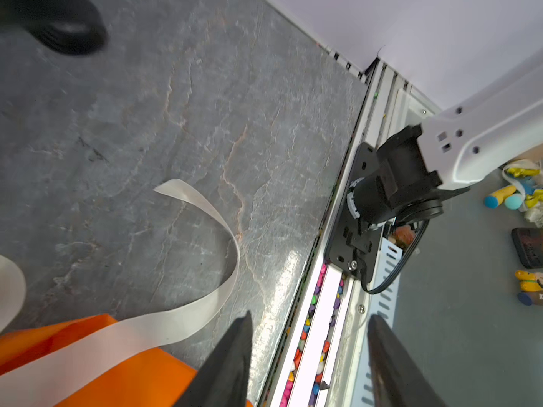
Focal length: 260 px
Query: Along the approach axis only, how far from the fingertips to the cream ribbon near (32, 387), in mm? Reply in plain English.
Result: Counting only the direction the gripper points, the cream ribbon near (32, 387) is ahead of the jaw tips by 26 mm.
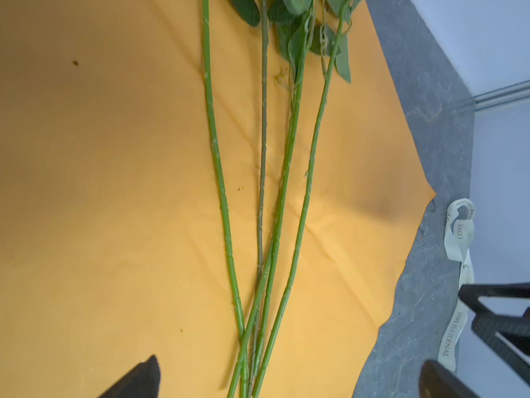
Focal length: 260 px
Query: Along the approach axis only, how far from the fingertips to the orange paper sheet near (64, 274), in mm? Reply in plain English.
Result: Counting only the direction the gripper points, the orange paper sheet near (64, 274) is ahead of the jaw tips by 72 mm.
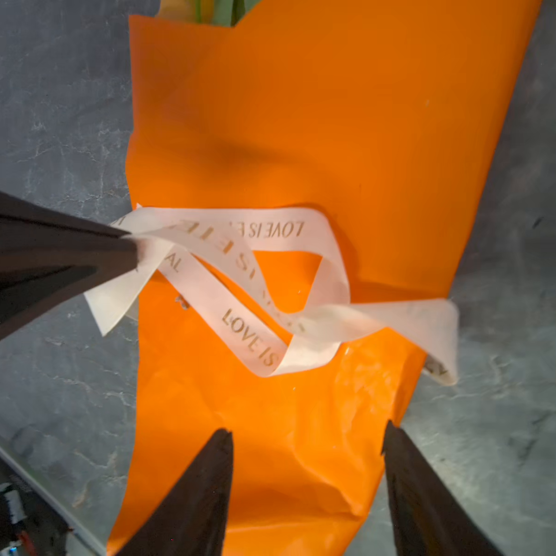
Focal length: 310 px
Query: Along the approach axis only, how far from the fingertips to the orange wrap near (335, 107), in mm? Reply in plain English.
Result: Counting only the direction the gripper points, the orange wrap near (335, 107) is ahead of the jaw tips by 128 mm.
